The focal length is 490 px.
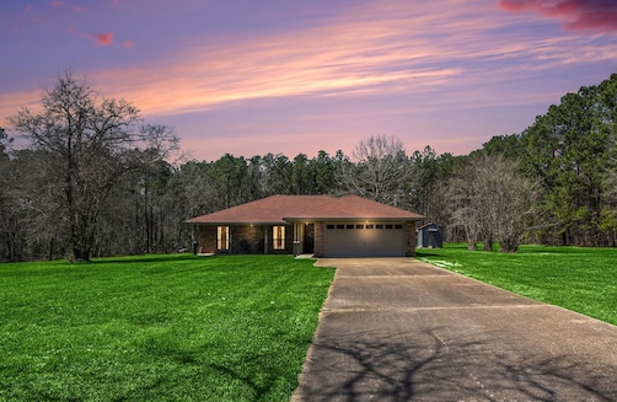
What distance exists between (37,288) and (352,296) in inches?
418

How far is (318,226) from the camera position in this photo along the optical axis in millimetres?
29785

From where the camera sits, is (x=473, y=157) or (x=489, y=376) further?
(x=473, y=157)

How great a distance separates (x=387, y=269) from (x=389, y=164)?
3592 cm

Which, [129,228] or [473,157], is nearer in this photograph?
[129,228]

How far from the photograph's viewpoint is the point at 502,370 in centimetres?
609

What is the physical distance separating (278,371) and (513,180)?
119 ft

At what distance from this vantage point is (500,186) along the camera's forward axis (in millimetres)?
36071

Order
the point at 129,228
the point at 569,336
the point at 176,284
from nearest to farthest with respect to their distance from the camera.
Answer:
the point at 569,336 < the point at 176,284 < the point at 129,228

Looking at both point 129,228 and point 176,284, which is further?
point 129,228

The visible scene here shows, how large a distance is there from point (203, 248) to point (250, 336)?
87.9ft

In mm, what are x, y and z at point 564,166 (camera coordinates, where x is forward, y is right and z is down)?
(55179, 29046, -3881)

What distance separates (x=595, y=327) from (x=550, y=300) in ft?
11.2

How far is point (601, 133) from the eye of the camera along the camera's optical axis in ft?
165

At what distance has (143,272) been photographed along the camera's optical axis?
21554 millimetres

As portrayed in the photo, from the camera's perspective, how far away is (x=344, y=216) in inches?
1147

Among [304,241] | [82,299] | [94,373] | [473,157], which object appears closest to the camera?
[94,373]

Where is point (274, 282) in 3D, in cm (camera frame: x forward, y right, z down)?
(1647, -115, 277)

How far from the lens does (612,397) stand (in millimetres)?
5118

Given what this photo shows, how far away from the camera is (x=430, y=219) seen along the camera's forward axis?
255 feet

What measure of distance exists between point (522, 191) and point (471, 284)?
28.6 m

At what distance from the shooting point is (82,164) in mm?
28070

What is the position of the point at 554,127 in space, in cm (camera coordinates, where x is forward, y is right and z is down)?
(5905, 2984, -891)
